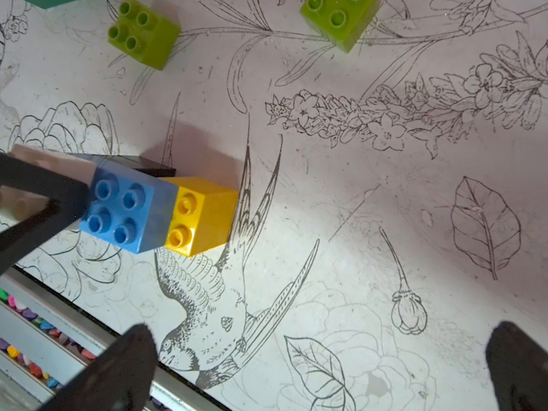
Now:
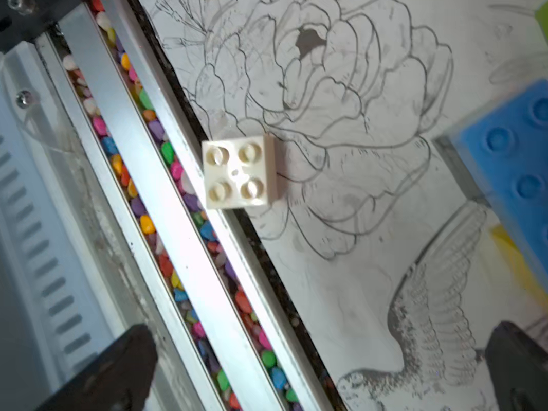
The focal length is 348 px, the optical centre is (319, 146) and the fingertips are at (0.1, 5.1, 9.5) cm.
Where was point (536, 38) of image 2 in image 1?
[137, 63]
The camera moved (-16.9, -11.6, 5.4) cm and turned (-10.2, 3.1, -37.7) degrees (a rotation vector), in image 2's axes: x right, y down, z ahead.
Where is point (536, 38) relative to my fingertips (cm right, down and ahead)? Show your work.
In image 1: (137, 63)
Lens distortion: small
Corrected for the turn = (137, 63) rotated by (10.2, -3.1, 37.7) degrees = (217, -120)
Parallax in x = 217 - 536 = -319 px
Pixels from centre = 217 - 319 = -102 px
Depth = (focal length * move right - pixels from centre * move ahead) / parallax = (348 * (-16.9) - (-102) * 5.4) / (-319) = (-5881.2 - (-550.8)) / (-319) = -5330.4 / (-319) = 16.7 cm
Right of the camera ≈ 10.5 cm
Down from the camera ≈ -4.8 cm
Offset = (right, down, depth) - fingertips = (10.5, -4.8, 16.7) - (0.1, 5.1, 9.5) = (10.4, -9.9, 7.2) cm
If I closed now, would that point be between the fingertips? no
